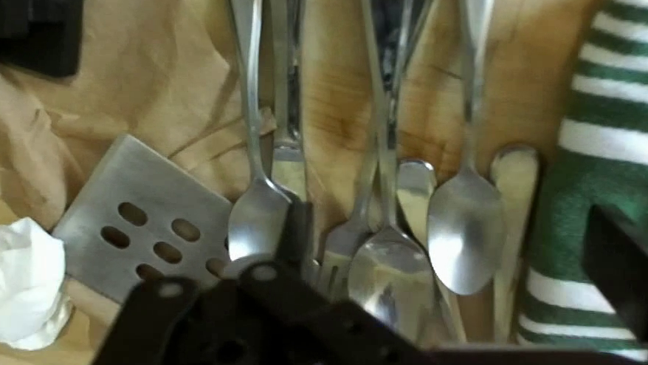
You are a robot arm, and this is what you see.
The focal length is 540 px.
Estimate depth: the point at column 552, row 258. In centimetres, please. approximately 22.9 cm
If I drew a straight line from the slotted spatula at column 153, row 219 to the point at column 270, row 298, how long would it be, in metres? approximately 0.172 m
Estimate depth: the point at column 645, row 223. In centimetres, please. approximately 21.6 cm
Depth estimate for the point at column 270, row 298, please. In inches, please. approximately 4.3 in
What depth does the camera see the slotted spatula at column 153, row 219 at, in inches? approximately 10.4 in
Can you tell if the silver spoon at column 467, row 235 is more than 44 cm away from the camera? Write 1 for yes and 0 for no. 0
